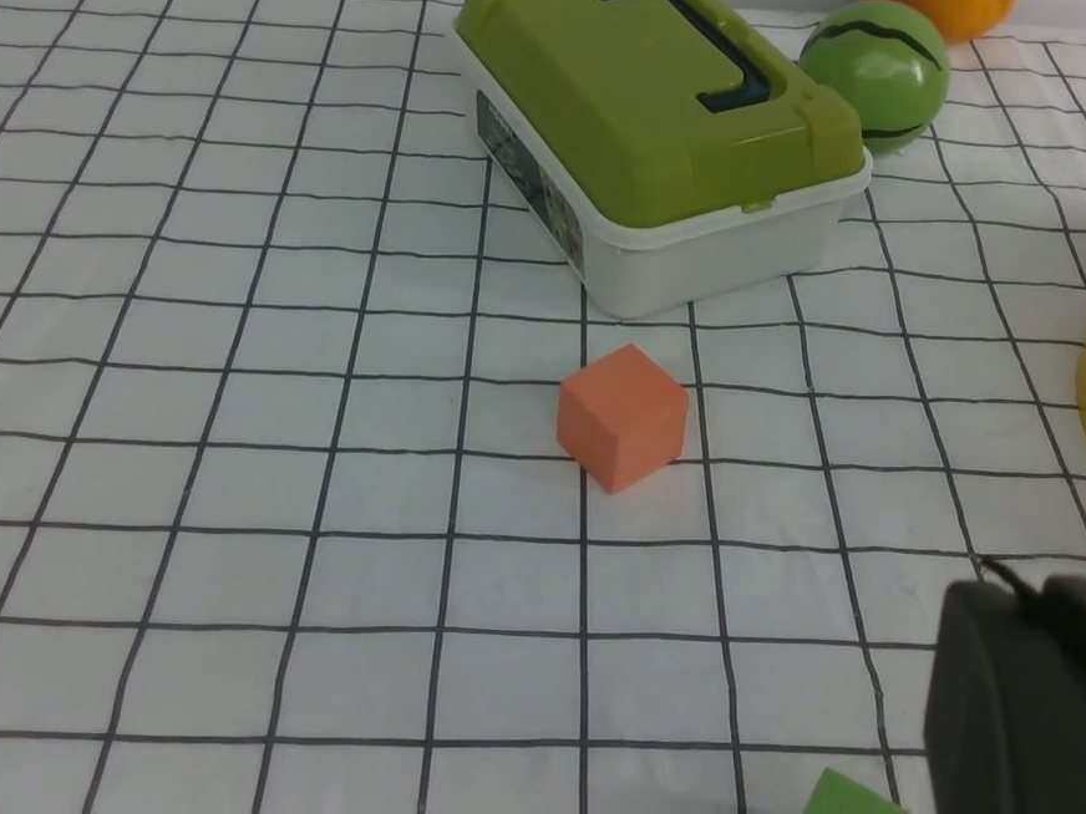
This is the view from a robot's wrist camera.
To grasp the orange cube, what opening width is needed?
0.050 m
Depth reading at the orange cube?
0.410 m
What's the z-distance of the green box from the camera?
0.447 m
